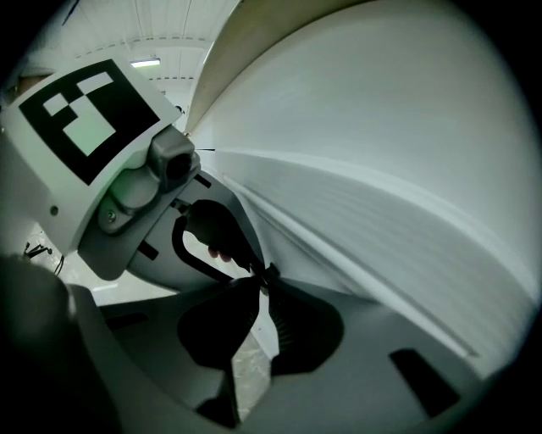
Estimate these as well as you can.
Checking: how far is the surface at x=170, y=289 from my camera right now?
Answer: 2.4 in.
I need the actual distance from the surface at x=161, y=253 to the surface at x=201, y=186, not the on-screen one.
Answer: 2.3 in.
Camera distance of the surface at x=221, y=194?
Answer: 4.1 in.
Can you tell how far the surface at x=161, y=253 is from the camera?
Answer: 2.5 in.
